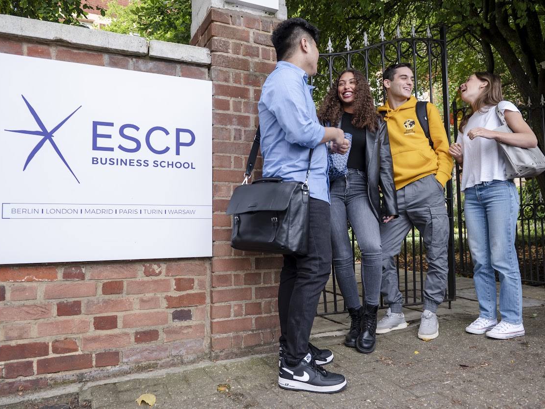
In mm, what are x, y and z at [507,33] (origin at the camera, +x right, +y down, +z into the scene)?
(4471, -3258, 8045)

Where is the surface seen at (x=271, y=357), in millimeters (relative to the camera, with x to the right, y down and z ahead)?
(-11, 1090, 3004)

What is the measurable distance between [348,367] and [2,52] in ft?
9.57

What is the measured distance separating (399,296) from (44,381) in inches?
106

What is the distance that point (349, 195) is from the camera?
10.4 feet

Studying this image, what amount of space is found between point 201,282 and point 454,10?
6273 millimetres

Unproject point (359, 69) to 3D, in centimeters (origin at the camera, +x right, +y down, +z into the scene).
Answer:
(188, -291, 907)

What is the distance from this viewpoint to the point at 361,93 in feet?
10.6

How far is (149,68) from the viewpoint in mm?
2874

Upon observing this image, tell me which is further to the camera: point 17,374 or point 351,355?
point 351,355

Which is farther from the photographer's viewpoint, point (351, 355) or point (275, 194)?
point (351, 355)

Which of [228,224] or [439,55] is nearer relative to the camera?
[228,224]

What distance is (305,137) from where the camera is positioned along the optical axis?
2363mm

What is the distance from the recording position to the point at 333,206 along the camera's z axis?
310cm

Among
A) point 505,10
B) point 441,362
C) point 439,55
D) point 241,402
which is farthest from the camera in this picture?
point 505,10

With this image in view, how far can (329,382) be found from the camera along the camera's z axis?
7.94 ft

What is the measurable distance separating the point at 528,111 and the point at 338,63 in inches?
158

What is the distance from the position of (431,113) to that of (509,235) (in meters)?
1.15

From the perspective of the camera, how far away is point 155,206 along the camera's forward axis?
111 inches

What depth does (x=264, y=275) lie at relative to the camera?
122 inches

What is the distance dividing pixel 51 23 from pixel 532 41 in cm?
836

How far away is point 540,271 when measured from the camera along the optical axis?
692cm

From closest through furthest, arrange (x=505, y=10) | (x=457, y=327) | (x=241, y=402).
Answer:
(x=241, y=402)
(x=457, y=327)
(x=505, y=10)
